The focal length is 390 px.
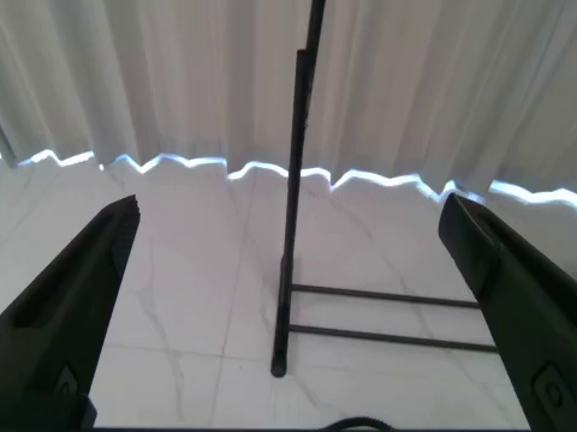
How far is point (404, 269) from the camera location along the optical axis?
1.337 m

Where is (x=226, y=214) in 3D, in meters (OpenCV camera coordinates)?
(-0.234, -0.006, 1.466)

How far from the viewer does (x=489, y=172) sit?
1566 millimetres

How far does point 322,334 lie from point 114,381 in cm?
57.7

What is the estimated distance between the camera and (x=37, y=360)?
119 millimetres

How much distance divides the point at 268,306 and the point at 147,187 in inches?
28.77

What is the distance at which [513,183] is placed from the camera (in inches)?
65.58

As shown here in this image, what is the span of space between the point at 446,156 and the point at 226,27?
940 mm

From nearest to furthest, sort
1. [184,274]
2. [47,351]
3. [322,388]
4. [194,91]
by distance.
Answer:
[47,351] < [322,388] < [184,274] < [194,91]

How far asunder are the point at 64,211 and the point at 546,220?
6.072 feet

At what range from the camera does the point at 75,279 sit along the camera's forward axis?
0.513 feet

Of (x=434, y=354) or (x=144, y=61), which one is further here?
(x=144, y=61)

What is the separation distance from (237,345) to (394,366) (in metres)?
0.434

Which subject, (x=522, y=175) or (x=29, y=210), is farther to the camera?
(x=522, y=175)

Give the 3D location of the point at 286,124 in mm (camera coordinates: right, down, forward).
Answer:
(-8, -356, 1516)

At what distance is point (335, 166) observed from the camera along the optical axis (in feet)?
5.169

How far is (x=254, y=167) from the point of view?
1668 millimetres

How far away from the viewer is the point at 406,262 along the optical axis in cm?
136.1

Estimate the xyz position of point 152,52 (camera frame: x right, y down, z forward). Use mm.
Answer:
(-487, -587, 1356)

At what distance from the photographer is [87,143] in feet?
5.182

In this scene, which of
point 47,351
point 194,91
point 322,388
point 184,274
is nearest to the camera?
point 47,351

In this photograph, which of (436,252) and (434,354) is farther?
(436,252)

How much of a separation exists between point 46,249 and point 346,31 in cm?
123.8
